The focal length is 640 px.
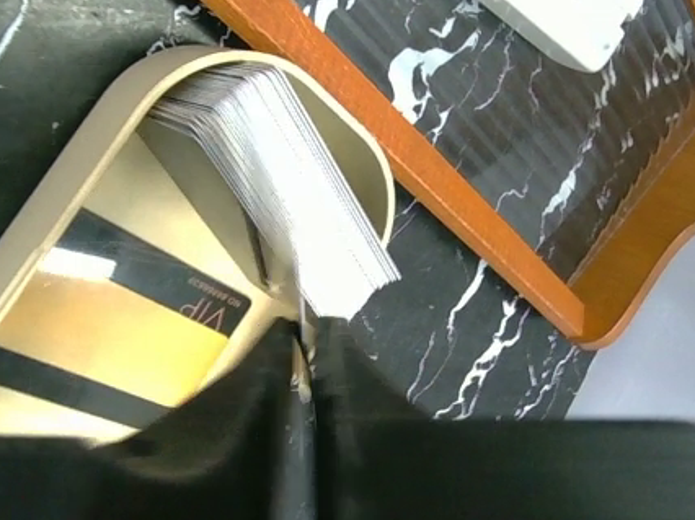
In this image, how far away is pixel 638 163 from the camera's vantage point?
0.37 metres

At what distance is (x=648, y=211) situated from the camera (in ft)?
1.20

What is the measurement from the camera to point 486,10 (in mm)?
272

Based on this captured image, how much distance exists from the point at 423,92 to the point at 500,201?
0.257 ft

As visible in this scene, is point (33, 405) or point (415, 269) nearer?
point (33, 405)

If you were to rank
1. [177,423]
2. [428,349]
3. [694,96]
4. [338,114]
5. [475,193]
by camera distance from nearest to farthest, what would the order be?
[177,423], [338,114], [475,193], [428,349], [694,96]

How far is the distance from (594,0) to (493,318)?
167 mm

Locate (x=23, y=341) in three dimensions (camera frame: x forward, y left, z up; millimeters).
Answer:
(207, 106, -27)

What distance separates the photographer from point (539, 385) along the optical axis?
0.40 metres

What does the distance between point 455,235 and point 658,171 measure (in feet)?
0.49

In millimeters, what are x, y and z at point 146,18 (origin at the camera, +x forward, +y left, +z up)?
(199, 63, 76)

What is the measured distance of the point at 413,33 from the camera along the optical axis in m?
0.26

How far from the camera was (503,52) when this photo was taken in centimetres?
28.5

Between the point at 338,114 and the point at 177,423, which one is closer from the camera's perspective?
the point at 177,423

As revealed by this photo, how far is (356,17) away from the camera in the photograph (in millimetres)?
239

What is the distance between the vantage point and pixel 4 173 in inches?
7.57

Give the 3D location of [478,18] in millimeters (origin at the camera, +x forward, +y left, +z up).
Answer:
(271, -56, 102)

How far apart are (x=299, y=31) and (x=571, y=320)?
0.23 metres

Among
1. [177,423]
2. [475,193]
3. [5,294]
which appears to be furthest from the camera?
[475,193]

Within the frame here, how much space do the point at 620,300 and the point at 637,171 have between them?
0.265 feet

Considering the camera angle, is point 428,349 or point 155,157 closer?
point 155,157

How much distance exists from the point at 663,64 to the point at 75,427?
34.0 centimetres

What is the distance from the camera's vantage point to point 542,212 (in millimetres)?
341
